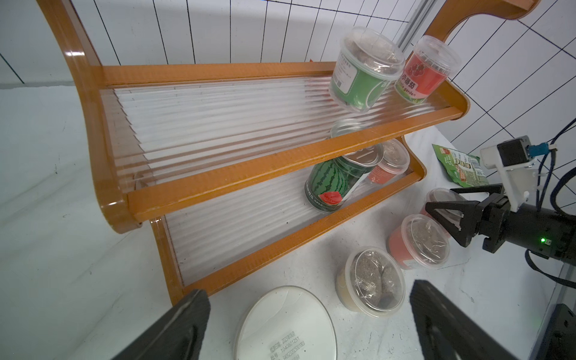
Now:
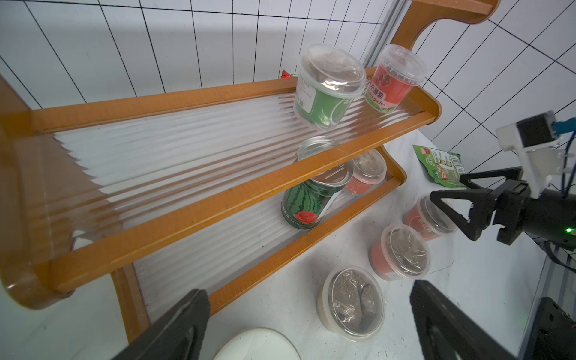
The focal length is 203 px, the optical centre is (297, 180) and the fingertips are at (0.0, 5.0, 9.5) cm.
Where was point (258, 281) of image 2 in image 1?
[282, 254]
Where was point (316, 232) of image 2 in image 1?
[338, 215]
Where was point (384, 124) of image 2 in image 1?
[412, 114]
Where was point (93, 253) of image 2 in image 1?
[163, 191]
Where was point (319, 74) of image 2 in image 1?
[361, 55]
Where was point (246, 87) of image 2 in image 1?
[286, 66]
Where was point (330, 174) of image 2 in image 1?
[360, 155]
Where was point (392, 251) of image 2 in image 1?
[413, 239]
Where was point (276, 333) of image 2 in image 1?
[308, 293]
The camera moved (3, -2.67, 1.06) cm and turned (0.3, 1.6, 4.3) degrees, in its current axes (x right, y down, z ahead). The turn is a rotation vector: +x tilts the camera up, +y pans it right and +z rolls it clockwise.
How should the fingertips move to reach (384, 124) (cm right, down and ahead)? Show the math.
Match in image 1: (412, 114)
Lens distortion: small
Corrected for the turn = (412, 114) rotated by (-0.3, -1.6, -4.3) degrees = (399, 108)
Parallax in y = 108 - 124 = -16 px
Pixels from centre = 108 - 180 = -72 px
Depth = (focal length * move down - pixels from centre * move ahead) / parallax = (203 * (-2.67) - (-72) * 1.06) / (-16) = (-542.01 - (-76.32)) / (-16) = -465.69 / (-16) = 29.1 cm
Right of the camera ≈ 12.5 cm
Down from the camera ≈ -7.5 cm
From the fingertips = (right, down, depth) - fingertips = (12.5, -7.5, 29.1) - (0.0, 5.0, 9.5) = (12.5, -12.5, 19.6) cm
Is that point where the fingertips would close? no
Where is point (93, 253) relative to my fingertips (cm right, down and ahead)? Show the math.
Match in image 1: (163, 191)
Lens distortion: small
Corrected for the turn = (163, 191) rotated by (-0.3, -1.6, -4.3) degrees = (156, 203)
Parallax in x = 156 - 93 = 63 px
Pixels from centre = 156 - 297 = -141 px
Depth = (focal length * move right - pixels from centre * move ahead) / parallax = (203 * 3 - (-141) * 1.06) / 63 = (609 - (-149.46)) / 63 = 758.46 / 63 = 12.0 cm
Right of the camera ≈ -12.1 cm
Down from the camera ≈ 4.0 cm
From the fingertips = (right, down, depth) - fingertips = (-12.1, 4.0, 12.0) - (0.0, 5.0, 9.5) = (-12.1, -1.0, 2.5) cm
Is that point where the fingertips would close? no
